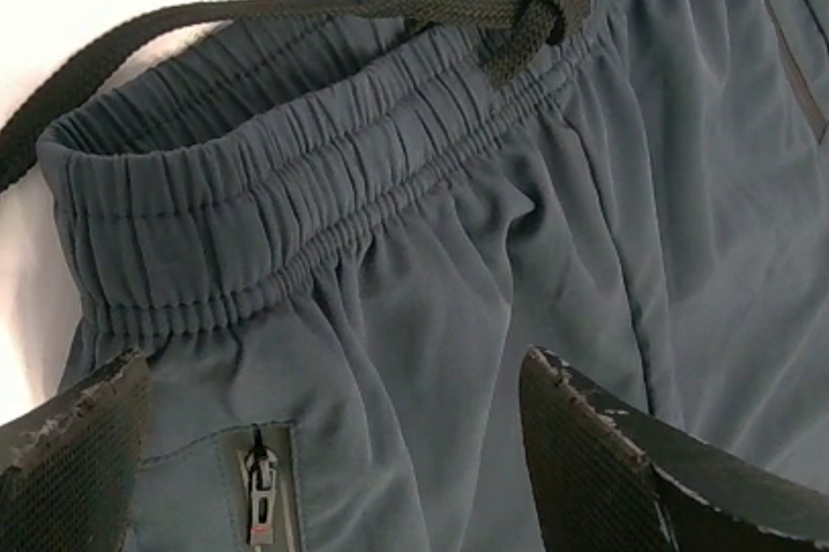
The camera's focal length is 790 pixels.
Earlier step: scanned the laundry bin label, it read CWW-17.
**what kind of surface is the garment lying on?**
a plain white or pale surface

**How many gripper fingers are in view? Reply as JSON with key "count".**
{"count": 2}

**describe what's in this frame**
A wrist or gripper camera view of a dark blue-grey garment with an elastic waistband, a drawstring and a zipped pocket, with two worn dark gripper fingers at the bottom edge.

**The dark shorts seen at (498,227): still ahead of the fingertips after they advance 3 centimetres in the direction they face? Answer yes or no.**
Yes

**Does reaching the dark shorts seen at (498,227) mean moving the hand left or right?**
right

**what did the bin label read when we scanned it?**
The bin label read CWW-17.

